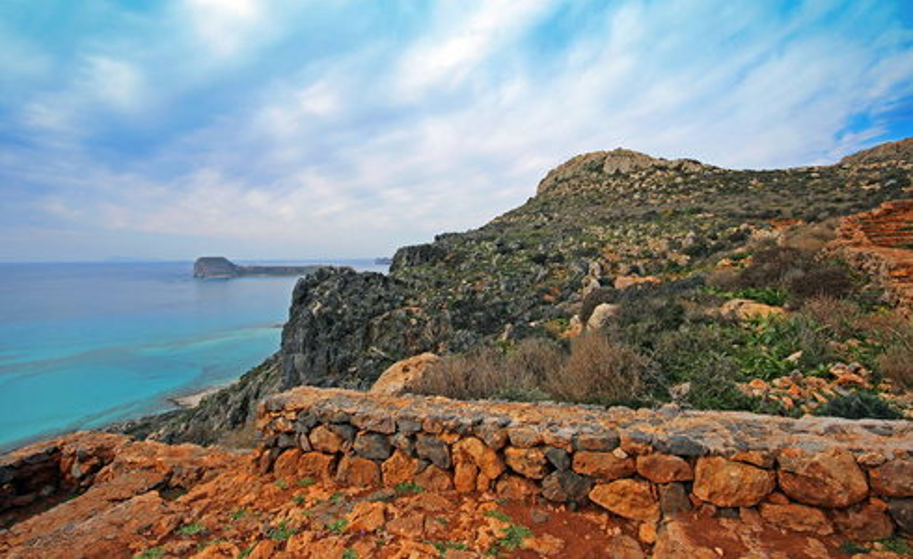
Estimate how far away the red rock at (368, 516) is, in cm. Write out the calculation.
Endpoints: (345, 516), (385, 516)
Actual size: about 36.8 cm
Size in the image = 385 - 345 = 40 px
Focal length: about 360 px
Depth = focal length * actual size / size in the image = 360 * 36.8 / 40 = 331.2 cm
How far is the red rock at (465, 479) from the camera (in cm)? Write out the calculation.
Endpoints: (465, 462), (465, 493)
Actual size: about 30.8 cm
Size in the image = 493 - 462 = 31 px
Depth = focal length * actual size / size in the image = 360 * 30.8 / 31 = 357.7 cm
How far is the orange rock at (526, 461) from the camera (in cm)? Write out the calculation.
Endpoints: (505, 462), (546, 462)
Actual size: about 37.4 cm
Size in the image = 546 - 505 = 41 px
Depth = focal length * actual size / size in the image = 360 * 37.4 / 41 = 328.4 cm
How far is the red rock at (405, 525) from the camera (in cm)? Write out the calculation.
Endpoints: (386, 525), (424, 525)
Actual size: about 33.1 cm
Size in the image = 424 - 386 = 38 px
Depth = focal length * actual size / size in the image = 360 * 33.1 / 38 = 313.6 cm
